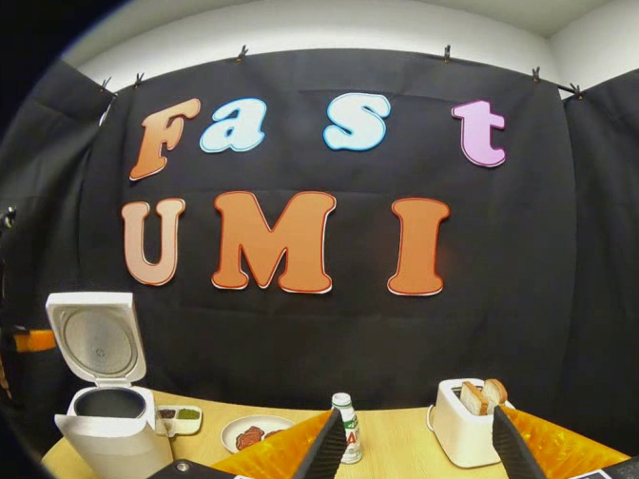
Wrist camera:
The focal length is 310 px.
Query: Any idea how far the plate at (255,432) is from the toaster at (463,424), in m?
Result: around 0.510 meters
Query: Need the camera-distance difference: the point at (424,67) minus the plate at (255,432). In m, please.
Result: around 0.261 meters
Query: Is the toaster at (463,424) more in the foreground than the point at (526,182)? Reply YES or NO.
Result: YES
Query: How much is the distance from the point at (286,352) to the point at (436,326), in m?
Result: around 0.450 meters
Query: What's the range from the camera to the point at (221,110), in m?
Result: around 0.950 meters
